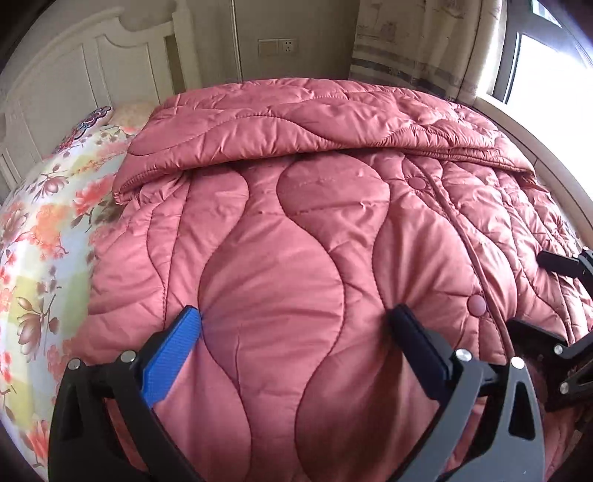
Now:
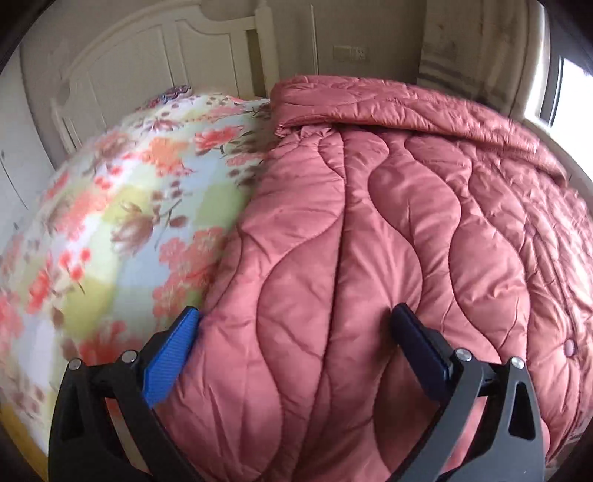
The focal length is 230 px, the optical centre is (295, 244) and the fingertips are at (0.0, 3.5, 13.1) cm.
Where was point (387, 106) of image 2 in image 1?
[250, 127]
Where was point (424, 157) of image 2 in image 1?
[299, 206]
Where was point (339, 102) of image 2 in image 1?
[182, 138]
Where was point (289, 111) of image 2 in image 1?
[127, 167]
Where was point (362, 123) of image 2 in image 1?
[214, 163]
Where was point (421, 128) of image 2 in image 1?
[305, 149]
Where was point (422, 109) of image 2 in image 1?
[310, 118]
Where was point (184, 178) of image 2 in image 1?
[59, 262]
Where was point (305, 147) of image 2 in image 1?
[130, 232]
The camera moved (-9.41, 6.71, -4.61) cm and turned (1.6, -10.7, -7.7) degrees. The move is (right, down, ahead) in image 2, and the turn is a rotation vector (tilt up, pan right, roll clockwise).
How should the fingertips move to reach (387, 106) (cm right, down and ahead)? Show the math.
Match in image 1: (250, 127)
Lens distortion: too large to triangulate
Estimated depth ≈ 20.4 cm
Right of the camera ≈ 10.1 cm
Down from the camera ≈ -15.1 cm
From the fingertips = (right, down, depth) - fingertips = (10.1, -15.1, 20.4) - (0.0, 3.5, 13.1) = (10.1, -18.6, 7.3) cm
Between the fingers? no
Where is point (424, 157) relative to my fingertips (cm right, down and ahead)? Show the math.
Match in image 1: (299, 206)
Lens distortion: too large to triangulate
Estimated depth ≈ 18.7 cm
Right of the camera ≈ 12.6 cm
Down from the camera ≈ -8.4 cm
From the fingertips = (right, down, depth) - fingertips = (12.6, -8.4, 18.7) - (0.0, 3.5, 13.1) = (12.6, -11.9, 5.6) cm
Between the fingers? no
